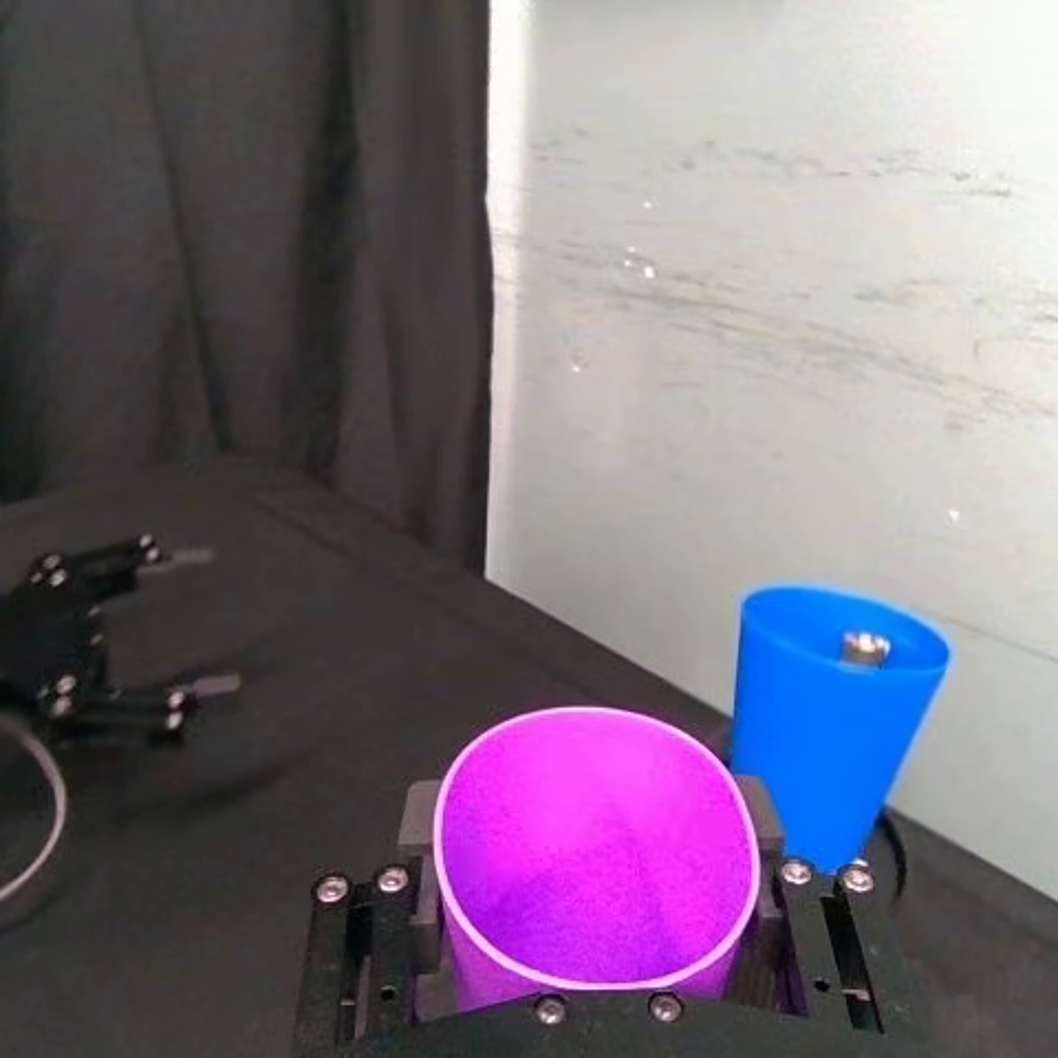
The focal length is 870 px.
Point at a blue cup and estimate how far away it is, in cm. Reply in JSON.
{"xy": [832, 706], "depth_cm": 24.6}
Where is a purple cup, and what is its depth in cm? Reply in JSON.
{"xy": [589, 849], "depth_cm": 16.7}
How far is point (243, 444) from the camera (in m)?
0.882
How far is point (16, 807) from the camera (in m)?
0.430
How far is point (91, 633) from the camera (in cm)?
36.7
